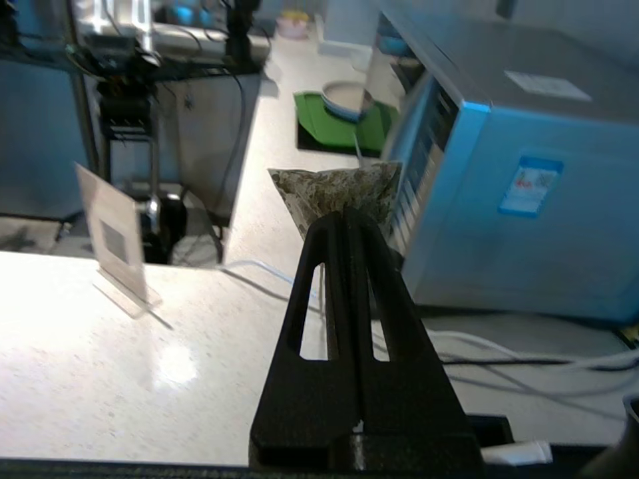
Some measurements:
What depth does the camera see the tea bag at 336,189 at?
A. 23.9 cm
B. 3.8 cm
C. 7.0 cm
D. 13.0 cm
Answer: D
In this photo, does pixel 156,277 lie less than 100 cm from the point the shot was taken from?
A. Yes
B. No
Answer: A
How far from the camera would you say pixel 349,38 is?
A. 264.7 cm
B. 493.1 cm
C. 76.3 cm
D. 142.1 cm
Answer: D
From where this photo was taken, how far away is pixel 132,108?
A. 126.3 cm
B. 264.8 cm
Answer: A
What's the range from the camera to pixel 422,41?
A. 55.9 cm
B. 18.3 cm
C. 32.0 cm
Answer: A
